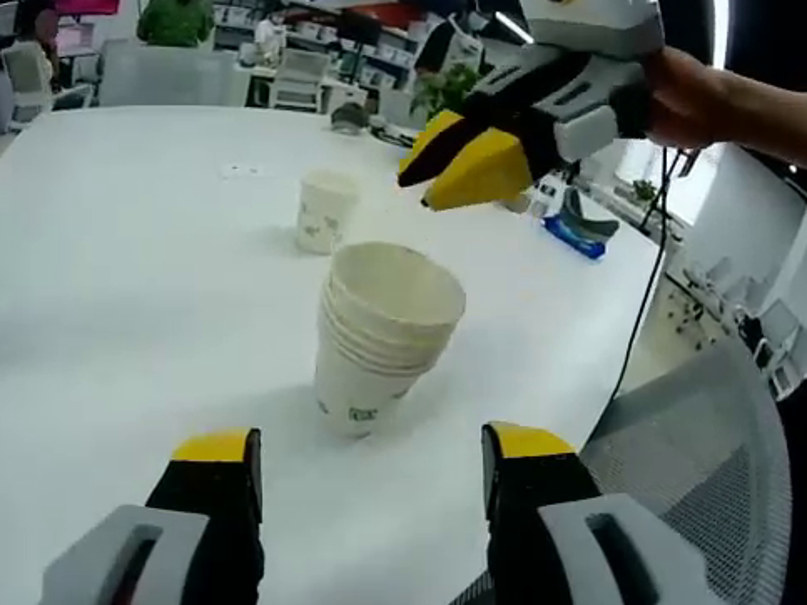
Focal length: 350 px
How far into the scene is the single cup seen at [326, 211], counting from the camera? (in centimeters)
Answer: 37.1
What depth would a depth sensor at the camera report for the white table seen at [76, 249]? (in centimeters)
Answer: 28.2
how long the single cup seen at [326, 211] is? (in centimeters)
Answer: 10.1
